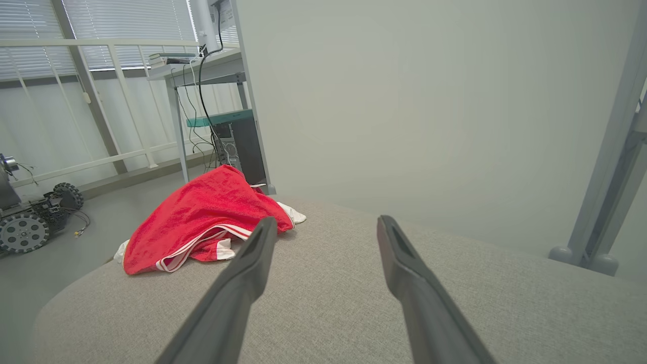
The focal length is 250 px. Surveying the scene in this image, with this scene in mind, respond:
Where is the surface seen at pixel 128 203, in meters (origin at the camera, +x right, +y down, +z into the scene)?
(-1.677, 0.019, 2.125)

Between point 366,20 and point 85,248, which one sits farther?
point 85,248

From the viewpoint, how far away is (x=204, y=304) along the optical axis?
0.07 meters

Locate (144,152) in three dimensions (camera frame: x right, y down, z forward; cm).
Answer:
(-178.4, -48.9, 247.3)

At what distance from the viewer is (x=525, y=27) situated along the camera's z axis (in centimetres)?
42.6

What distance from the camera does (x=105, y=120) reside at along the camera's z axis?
7.287ft

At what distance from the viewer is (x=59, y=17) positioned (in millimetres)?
1856

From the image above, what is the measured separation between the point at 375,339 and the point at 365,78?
2.035 feet

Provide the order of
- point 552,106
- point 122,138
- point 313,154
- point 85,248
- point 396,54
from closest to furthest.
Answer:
1. point 552,106
2. point 396,54
3. point 313,154
4. point 85,248
5. point 122,138

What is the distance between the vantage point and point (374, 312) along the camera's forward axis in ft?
0.81

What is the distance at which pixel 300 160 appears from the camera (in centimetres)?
90.9

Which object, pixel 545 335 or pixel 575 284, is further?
pixel 575 284

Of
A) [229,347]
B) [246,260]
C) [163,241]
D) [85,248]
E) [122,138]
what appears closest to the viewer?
[229,347]

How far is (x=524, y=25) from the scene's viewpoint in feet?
1.40

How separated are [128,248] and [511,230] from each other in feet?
2.45

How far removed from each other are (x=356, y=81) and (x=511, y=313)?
2.029 feet

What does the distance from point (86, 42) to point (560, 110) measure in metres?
3.12

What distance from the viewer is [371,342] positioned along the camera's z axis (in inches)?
8.60

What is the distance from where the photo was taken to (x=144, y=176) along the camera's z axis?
8.355 ft

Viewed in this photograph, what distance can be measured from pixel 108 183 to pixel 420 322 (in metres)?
3.11

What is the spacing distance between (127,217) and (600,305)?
2413 millimetres

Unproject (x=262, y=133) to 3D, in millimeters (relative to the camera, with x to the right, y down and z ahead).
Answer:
(-237, -264, 977)

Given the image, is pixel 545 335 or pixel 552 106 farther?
pixel 552 106
